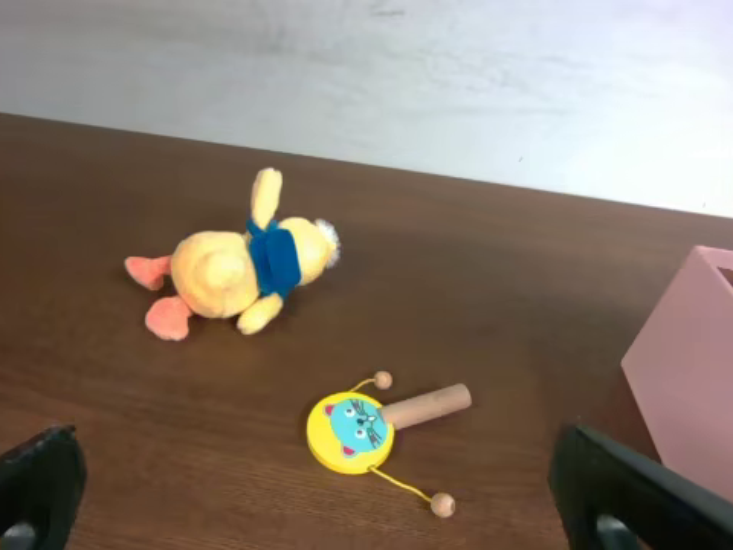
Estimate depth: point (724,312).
roughly 11.1 inches
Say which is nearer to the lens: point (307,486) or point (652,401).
point (307,486)
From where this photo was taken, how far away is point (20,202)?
roughly 17.5 inches
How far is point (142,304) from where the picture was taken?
roughly 13.9 inches
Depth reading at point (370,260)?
roughly 17.5 inches
